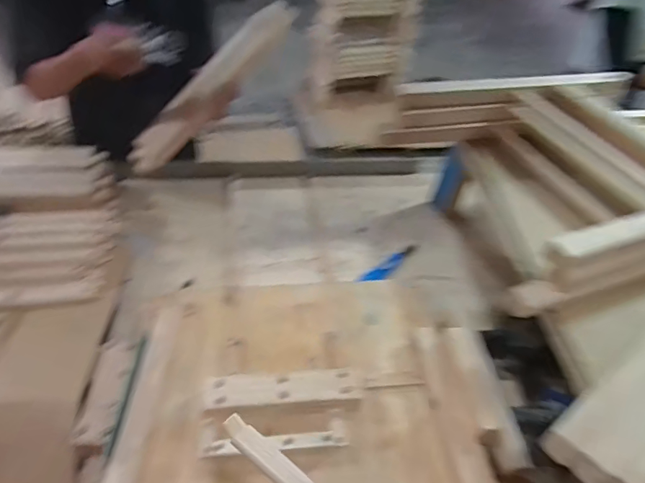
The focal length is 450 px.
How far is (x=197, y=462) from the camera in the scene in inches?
24.67

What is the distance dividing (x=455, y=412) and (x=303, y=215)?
0.583 meters

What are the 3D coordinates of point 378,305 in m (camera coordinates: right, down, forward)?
(0.108, 0.127, 0.890)

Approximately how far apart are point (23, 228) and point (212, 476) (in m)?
0.562

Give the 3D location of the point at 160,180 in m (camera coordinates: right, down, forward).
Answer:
(-0.400, -0.148, 1.093)

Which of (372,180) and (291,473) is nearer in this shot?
(291,473)

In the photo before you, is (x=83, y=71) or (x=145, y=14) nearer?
(x=83, y=71)

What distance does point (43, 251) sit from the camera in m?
0.778

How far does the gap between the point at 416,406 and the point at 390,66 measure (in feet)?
7.633

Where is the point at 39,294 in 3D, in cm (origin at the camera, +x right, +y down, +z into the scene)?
(-49.8, 9.3, 74.7)

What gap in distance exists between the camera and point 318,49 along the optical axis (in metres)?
2.664

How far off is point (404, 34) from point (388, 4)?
0.174 metres

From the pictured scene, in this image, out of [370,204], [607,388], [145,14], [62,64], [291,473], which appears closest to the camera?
[291,473]

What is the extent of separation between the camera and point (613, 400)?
0.565 m

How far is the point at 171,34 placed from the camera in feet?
3.279

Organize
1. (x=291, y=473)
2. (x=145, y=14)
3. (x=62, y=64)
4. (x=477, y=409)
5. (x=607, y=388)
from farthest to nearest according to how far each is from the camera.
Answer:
(x=145, y=14) → (x=62, y=64) → (x=477, y=409) → (x=607, y=388) → (x=291, y=473)

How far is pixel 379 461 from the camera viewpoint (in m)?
0.674

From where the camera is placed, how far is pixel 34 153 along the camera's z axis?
0.989 m

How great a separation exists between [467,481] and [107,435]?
20.35 inches

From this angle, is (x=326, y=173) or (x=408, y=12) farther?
(x=408, y=12)

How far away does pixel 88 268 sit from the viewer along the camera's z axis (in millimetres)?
806

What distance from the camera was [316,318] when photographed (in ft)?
2.803

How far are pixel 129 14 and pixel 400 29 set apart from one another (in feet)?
6.420
